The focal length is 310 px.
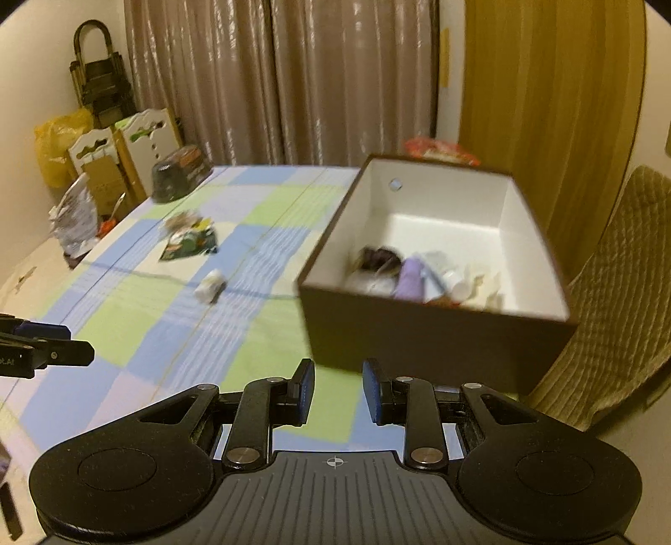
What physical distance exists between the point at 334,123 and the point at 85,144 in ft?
4.30

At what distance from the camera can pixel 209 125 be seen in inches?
59.74

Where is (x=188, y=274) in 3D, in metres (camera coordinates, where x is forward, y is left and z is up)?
(0.454, 0.228, 0.025)

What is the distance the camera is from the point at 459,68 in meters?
0.57

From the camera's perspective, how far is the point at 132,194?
109.7 cm

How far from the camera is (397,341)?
0.841 feet

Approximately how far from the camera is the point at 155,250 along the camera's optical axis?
1.687 feet

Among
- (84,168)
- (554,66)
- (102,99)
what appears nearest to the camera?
(554,66)

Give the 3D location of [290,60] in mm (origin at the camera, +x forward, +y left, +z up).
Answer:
(1229, 215, 1125)

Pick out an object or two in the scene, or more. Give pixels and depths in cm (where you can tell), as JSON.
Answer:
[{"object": "purple tube", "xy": [409, 281], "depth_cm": 36.4}, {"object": "red packet", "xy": [440, 151], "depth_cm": 54.5}, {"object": "open brown box", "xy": [420, 340], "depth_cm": 24.8}, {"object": "small white bottle", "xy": [210, 287], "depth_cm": 39.7}, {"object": "quilted chair", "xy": [621, 294]}, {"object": "green printed packet", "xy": [191, 241], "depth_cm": 48.6}]

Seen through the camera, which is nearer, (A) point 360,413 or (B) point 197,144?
(A) point 360,413

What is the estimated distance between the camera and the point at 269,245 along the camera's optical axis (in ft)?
1.62

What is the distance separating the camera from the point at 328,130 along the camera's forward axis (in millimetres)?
1462

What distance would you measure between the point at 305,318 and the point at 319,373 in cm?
7.7

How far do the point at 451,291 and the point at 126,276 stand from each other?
51.3 centimetres

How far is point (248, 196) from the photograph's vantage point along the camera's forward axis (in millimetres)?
634

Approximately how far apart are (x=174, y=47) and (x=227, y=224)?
5.194 feet

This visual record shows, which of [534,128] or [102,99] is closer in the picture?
[534,128]
